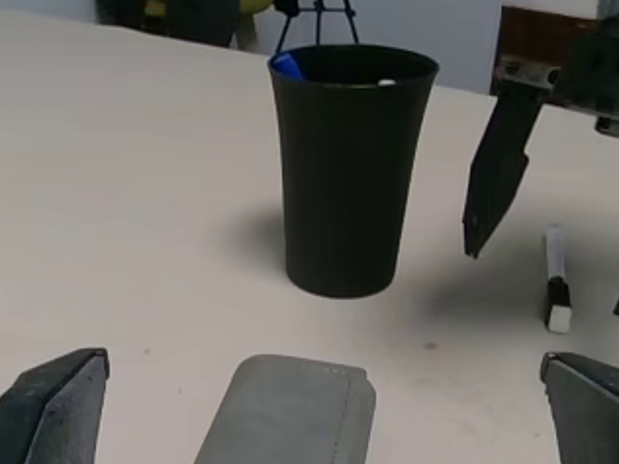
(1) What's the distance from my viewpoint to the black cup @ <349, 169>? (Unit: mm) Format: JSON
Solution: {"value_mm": 366}
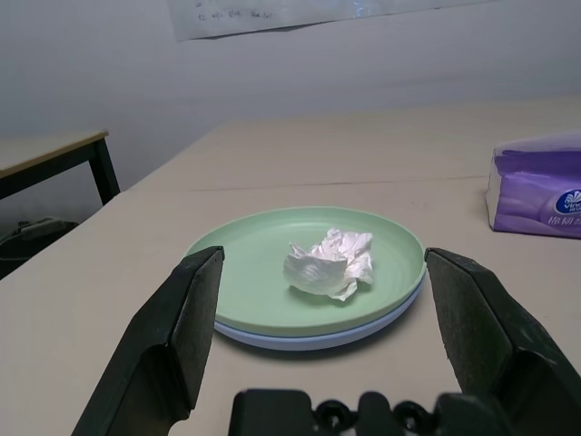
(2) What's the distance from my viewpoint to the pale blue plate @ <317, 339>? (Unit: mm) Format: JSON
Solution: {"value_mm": 211}
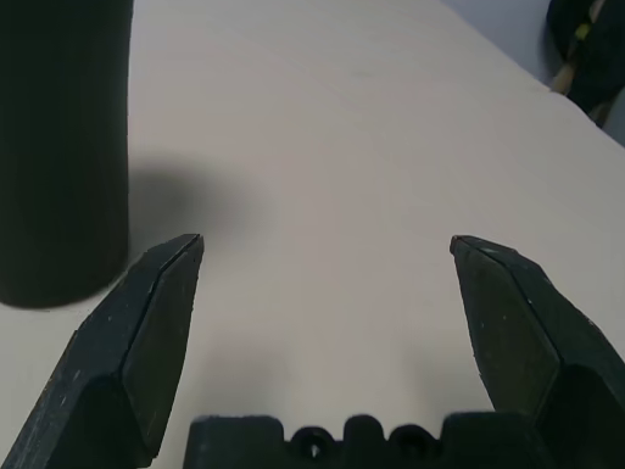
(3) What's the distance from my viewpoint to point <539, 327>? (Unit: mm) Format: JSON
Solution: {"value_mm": 89}
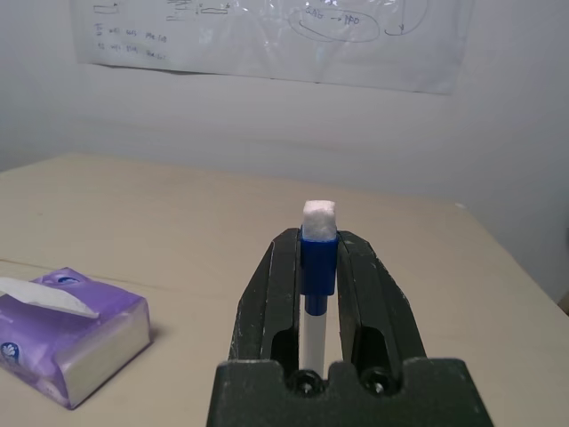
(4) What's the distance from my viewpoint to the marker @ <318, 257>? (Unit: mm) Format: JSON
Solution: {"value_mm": 122}
